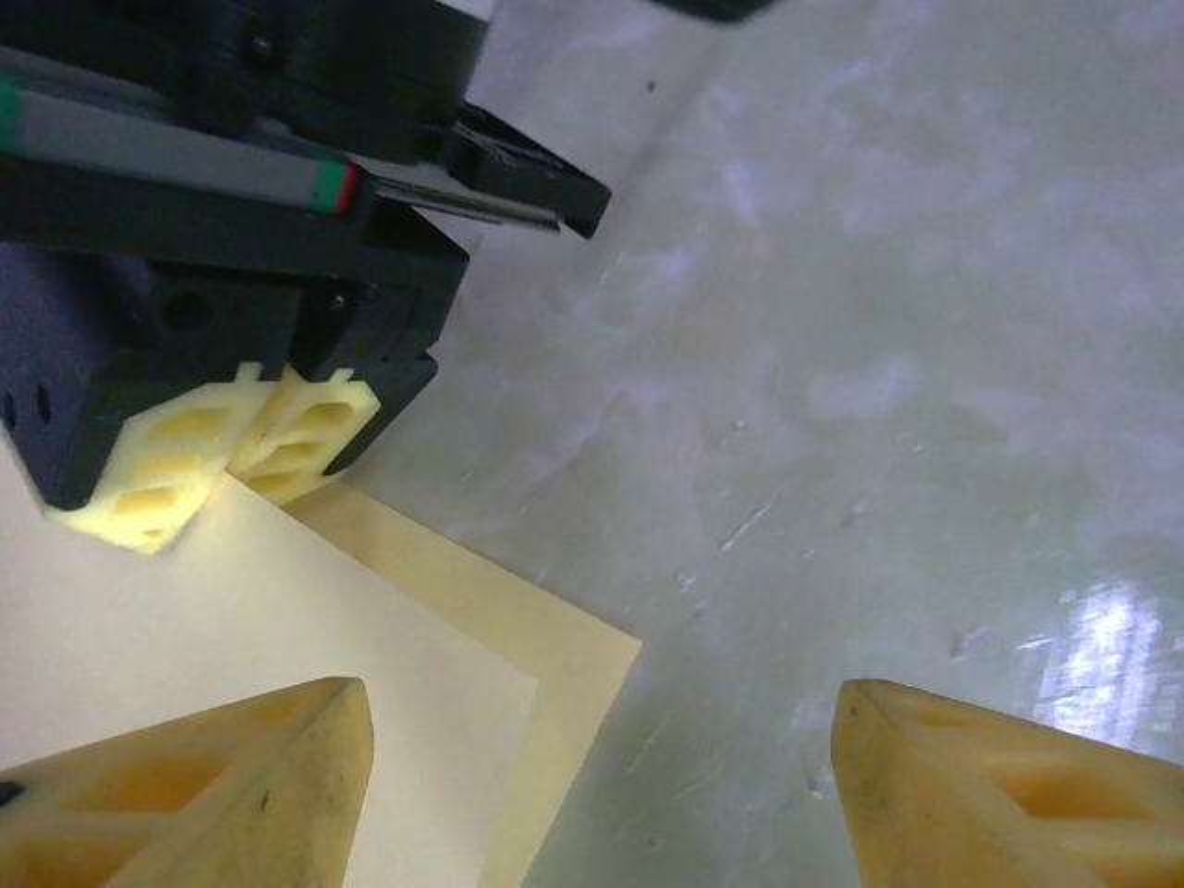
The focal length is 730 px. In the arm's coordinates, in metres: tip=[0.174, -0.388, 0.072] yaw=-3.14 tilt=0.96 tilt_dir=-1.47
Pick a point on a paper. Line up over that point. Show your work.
Paper: pixel (578, 657)
Where the gripper would land: (637, 711)
Offset right in the image ≈ -0.012 m
Offset up in the image ≈ 0.011 m
Image right, in the arm's axes = (cos(yaw), sin(yaw)) = (cos(-3.14), sin(-3.14)) = (-1.000, -0.002)
Image up, in the arm's axes = (-sin(yaw), cos(yaw)) = (0.002, -1.000)
Move = offset right × image right + offset up × image up = -0.012 × (-1.000, -0.002) + 0.011 × (0.002, -1.000) = (0.012, -0.011) m
Target = tip + move = (0.174, -0.388) + (0.012, -0.011) = (0.186, -0.399) m
Length of the move = √(0.012² + (-0.011)²) = 0.016 m
Lined up already (within 0.02 m)? 0.016 < 0.02, so yes
